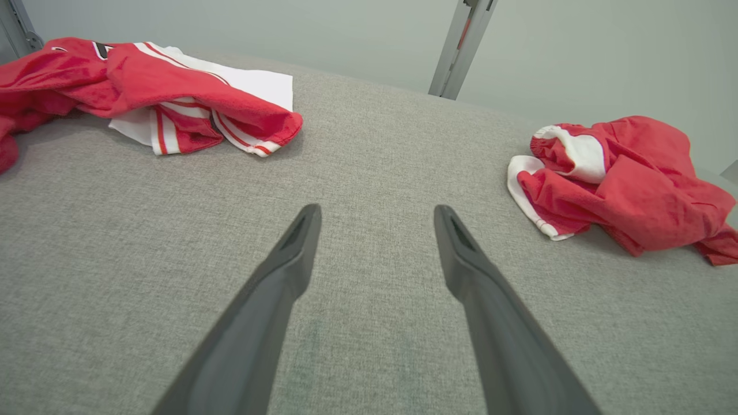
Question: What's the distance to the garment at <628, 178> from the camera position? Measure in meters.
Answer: 0.20

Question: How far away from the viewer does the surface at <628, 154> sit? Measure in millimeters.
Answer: 235

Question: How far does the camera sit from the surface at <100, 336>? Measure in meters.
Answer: 0.12

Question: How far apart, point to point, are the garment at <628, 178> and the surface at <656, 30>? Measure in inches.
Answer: 27

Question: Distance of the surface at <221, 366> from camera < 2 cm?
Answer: No.

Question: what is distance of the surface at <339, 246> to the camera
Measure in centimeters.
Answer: 18

